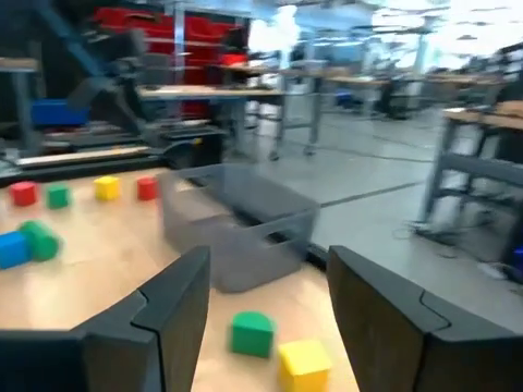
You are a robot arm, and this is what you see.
Scanning the photo from its right edge to its left, does the centre come after or before the blue cube seen at (9, 244)?
before

If you swept your gaze across the photo from one side edge to the other, which edge, left or right, should you start from to reach the blue cube seen at (9, 244) as early as possible?
left

